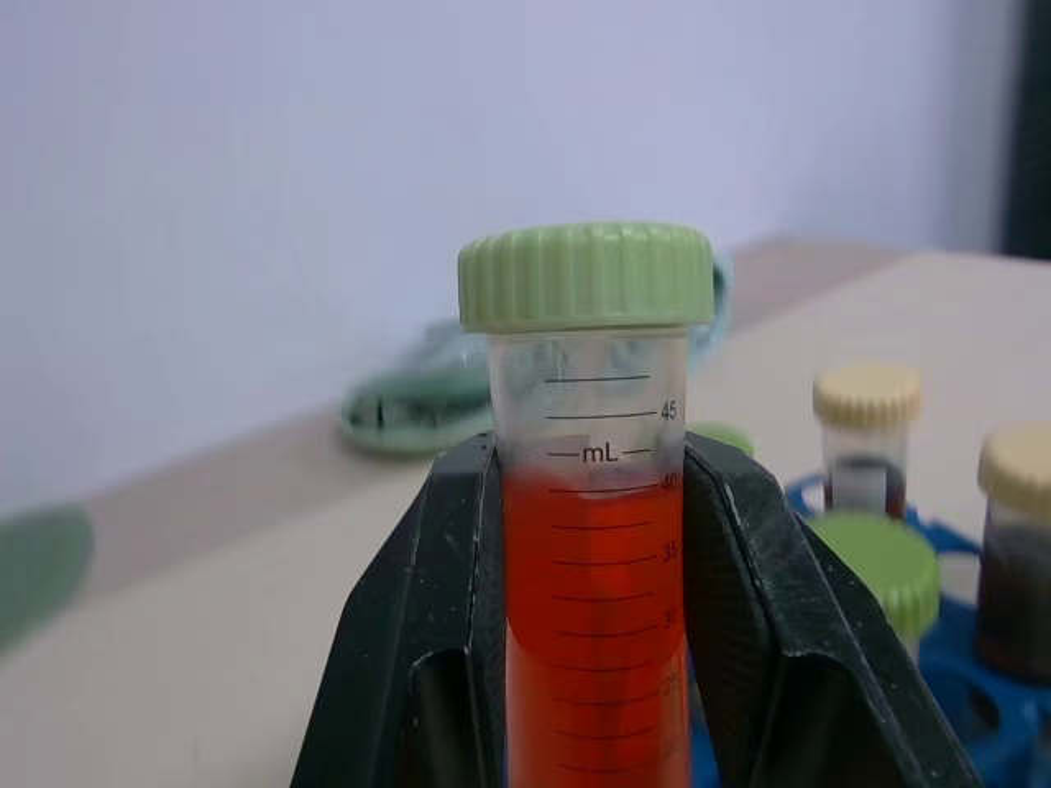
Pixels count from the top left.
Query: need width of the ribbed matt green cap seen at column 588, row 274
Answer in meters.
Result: 0.012 meters
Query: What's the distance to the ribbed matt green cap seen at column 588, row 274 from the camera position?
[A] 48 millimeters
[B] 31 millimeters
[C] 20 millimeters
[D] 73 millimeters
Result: D
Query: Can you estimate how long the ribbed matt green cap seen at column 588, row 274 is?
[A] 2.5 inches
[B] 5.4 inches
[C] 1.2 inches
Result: C
